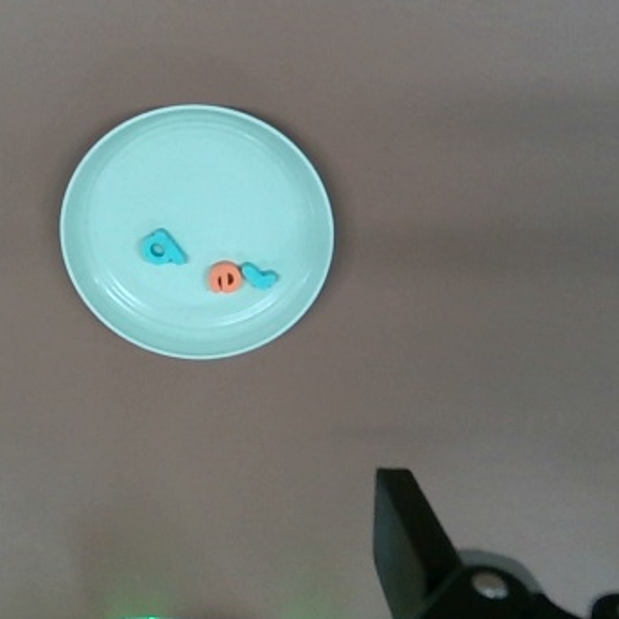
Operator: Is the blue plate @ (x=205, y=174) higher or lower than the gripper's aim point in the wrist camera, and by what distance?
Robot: Viewed through the wrist-mounted camera, the blue plate is displaced vertically from the gripper's boresight by 6.0 centimetres up.
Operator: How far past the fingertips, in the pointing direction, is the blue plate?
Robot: Only counting the approach direction, the blue plate is forward of the fingertip plane by 35.7 centimetres.
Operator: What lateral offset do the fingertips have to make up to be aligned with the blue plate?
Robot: Relative to the jaws, the side-to-side position of the blue plate is 0.1 centimetres right.
